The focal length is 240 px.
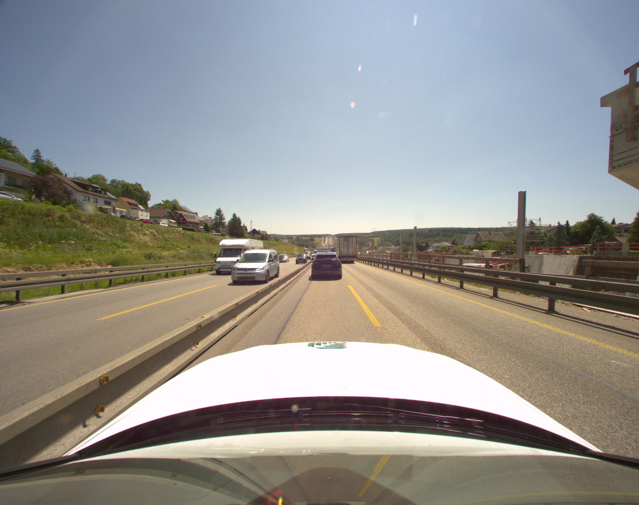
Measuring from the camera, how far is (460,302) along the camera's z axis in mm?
7141

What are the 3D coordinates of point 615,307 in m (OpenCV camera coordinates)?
(5.49, 1.04, 4.50)

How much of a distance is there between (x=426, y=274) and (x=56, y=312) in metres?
16.7

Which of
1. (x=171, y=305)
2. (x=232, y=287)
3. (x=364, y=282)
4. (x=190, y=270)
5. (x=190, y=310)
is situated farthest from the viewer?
(x=190, y=270)

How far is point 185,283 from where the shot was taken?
41.8 feet

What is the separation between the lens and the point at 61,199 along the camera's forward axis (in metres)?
49.9

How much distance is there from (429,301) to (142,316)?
25.5ft

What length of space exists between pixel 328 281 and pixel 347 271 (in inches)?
270

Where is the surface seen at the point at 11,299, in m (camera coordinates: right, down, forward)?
(-11.75, 1.81, 8.98)

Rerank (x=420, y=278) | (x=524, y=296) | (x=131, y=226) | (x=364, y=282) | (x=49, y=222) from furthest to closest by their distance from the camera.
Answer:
(x=131, y=226) > (x=49, y=222) > (x=420, y=278) > (x=364, y=282) > (x=524, y=296)

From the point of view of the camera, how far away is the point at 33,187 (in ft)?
157

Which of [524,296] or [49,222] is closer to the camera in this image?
[524,296]

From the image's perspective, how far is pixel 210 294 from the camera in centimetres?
889

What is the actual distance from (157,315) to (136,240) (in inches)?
1511

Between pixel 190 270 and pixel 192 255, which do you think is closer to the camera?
pixel 190 270

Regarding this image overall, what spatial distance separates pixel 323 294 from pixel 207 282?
7.55 meters

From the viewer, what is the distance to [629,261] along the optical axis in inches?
230

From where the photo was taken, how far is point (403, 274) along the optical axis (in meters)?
16.5

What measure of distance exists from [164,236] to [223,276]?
44226 mm

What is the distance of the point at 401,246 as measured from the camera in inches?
1272

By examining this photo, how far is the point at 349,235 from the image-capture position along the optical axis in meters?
34.6

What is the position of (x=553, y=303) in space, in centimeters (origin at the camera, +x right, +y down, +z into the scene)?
(661, 148, 689)

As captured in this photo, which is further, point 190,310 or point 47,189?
point 47,189
